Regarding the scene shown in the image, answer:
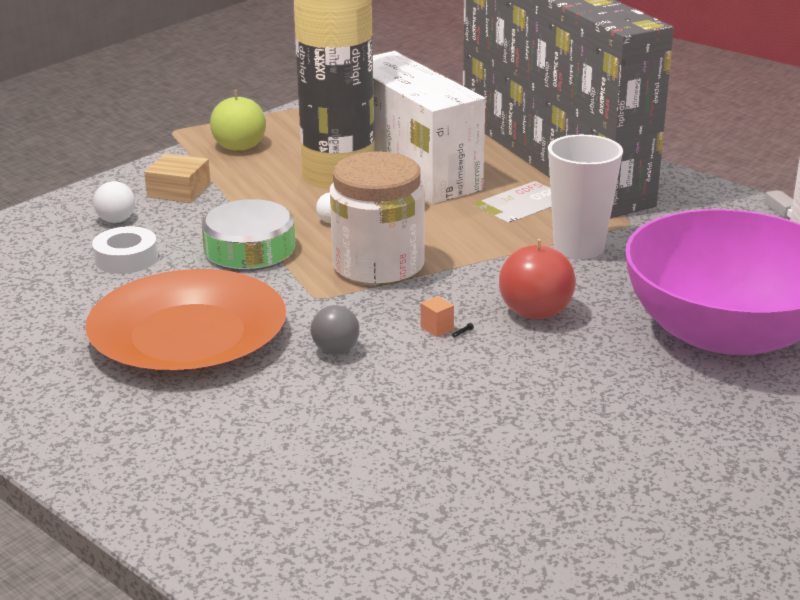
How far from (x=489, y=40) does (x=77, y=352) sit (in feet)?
1.92

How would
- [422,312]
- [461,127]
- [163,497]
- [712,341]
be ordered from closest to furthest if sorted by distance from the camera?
1. [163,497]
2. [712,341]
3. [422,312]
4. [461,127]

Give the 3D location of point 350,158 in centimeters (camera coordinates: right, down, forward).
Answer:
(-4.4, -12.6, 119.1)

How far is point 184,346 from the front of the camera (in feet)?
3.60

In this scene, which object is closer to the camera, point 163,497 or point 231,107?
point 163,497

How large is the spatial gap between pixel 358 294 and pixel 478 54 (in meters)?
0.40

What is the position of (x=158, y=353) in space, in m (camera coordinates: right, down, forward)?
(-0.196, 0.043, 1.087)

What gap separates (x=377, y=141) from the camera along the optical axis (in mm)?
1391

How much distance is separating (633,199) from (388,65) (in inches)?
11.56

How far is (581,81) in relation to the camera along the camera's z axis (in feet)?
4.23

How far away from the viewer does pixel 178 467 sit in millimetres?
960

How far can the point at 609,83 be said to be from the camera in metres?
1.25

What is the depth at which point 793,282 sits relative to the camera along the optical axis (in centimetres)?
113.8

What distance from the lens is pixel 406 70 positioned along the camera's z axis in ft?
4.53

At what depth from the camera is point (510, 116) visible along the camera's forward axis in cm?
142.8

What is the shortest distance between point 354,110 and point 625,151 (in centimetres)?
27.0

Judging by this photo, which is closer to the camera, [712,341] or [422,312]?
[712,341]

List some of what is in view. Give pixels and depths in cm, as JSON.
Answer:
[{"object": "ball", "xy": [114, 202], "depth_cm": 127.9}, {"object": "plug", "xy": [779, 203], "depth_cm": 130.3}]
